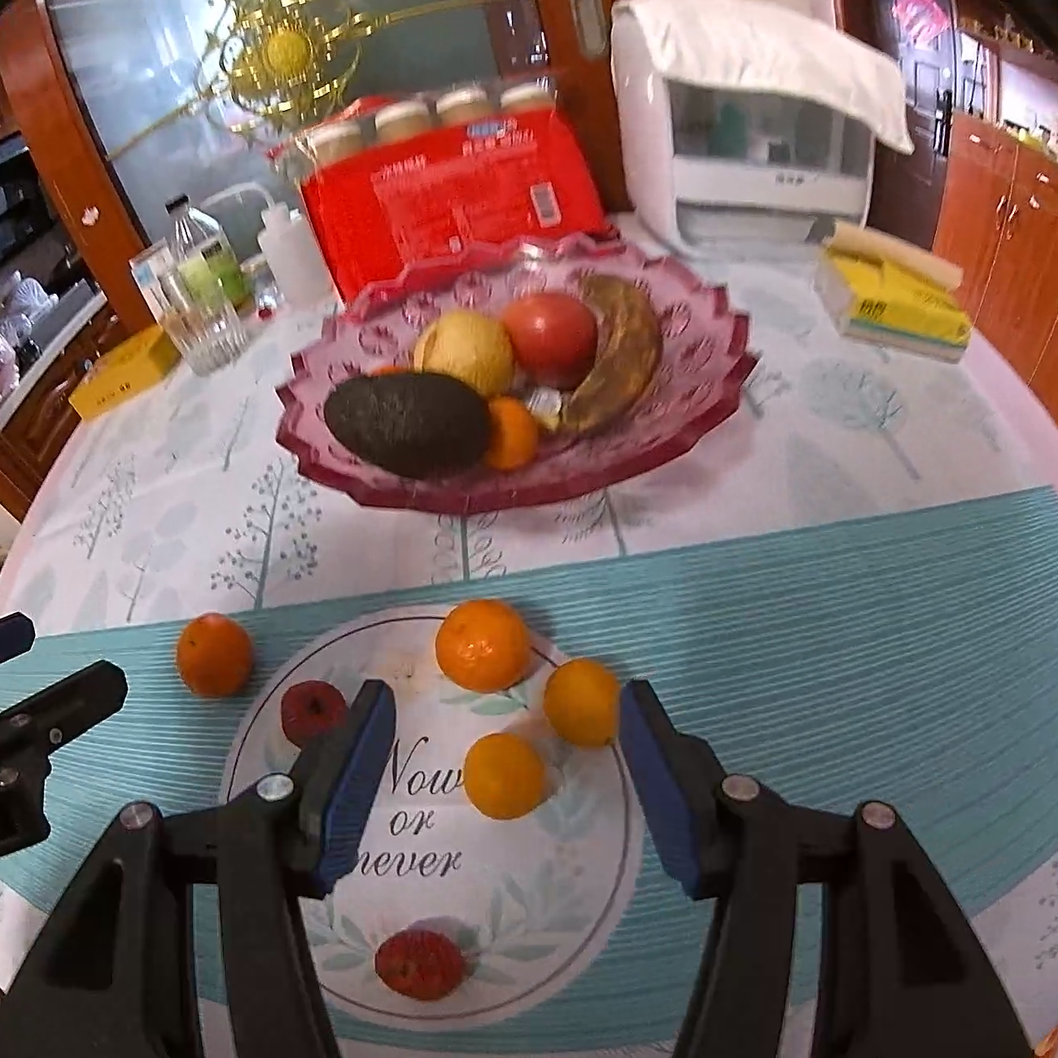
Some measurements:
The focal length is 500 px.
The red apple located at (551, 328) is offset from the orange located at (483, 640), in the camera's directions, by 36 mm right, 169 mm up and 74 mm forward.
Looking at the image, the orange located at (483, 640) is positioned relative to the browned banana in this vertical direction: down.
